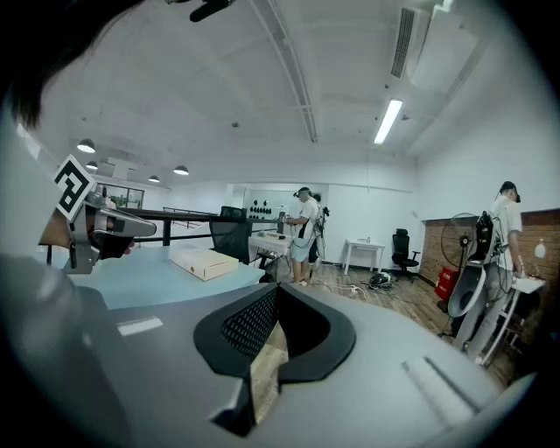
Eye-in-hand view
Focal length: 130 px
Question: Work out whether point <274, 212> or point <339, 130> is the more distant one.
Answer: point <274, 212>

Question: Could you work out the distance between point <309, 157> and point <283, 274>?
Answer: 3.03 meters

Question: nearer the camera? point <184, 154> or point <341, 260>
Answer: point <341, 260>

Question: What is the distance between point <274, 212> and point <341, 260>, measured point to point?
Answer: 3.29 meters

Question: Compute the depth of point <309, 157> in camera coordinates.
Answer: 3.41 meters

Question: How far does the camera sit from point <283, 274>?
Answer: 2.43 meters

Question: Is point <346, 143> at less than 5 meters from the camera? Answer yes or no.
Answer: yes

